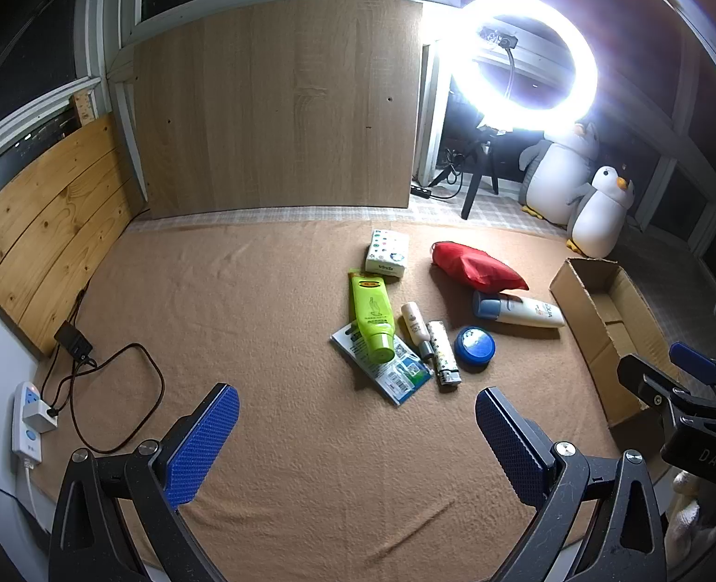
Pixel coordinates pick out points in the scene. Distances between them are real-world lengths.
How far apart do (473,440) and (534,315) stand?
184 millimetres

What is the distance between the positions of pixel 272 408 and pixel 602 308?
0.52 m

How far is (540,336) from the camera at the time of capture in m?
0.33

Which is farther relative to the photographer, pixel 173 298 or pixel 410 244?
pixel 410 244

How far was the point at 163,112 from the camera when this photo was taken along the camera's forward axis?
1.270 ft

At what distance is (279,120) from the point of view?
434mm

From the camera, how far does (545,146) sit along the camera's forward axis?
0.48 m

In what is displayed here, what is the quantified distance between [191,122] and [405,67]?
1.331 feet

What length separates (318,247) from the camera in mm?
433

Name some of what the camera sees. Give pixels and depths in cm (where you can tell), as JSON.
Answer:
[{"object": "power strip", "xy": [28, 417]}, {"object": "packet", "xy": [384, 366], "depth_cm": 29.1}]

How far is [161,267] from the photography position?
15.66 inches

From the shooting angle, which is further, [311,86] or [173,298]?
[311,86]

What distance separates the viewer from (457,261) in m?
0.34

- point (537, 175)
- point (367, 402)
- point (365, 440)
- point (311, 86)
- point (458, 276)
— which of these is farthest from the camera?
point (537, 175)

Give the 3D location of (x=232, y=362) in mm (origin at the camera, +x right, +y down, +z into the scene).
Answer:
(-141, 79, 292)

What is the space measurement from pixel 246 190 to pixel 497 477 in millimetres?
595

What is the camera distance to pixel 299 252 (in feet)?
1.40

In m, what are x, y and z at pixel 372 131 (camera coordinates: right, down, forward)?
(0.025, -0.282, 0.451)
